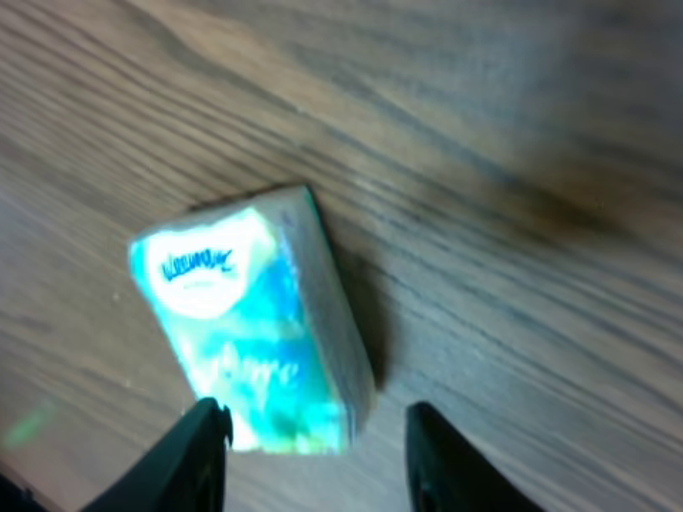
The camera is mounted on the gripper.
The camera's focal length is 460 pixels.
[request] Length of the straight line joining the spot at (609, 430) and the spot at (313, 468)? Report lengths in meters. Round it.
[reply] Roughly 0.11 m.
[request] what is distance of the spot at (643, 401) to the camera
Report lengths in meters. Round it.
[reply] Approximately 0.12 m.
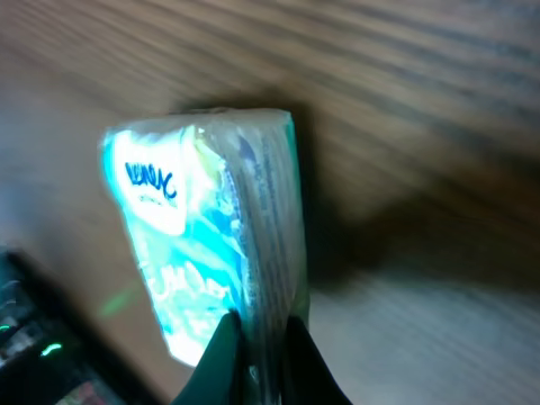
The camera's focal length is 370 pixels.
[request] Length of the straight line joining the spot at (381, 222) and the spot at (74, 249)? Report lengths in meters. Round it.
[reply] Roughly 0.21 m.
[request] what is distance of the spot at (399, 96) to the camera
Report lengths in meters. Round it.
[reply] Approximately 0.06 m.
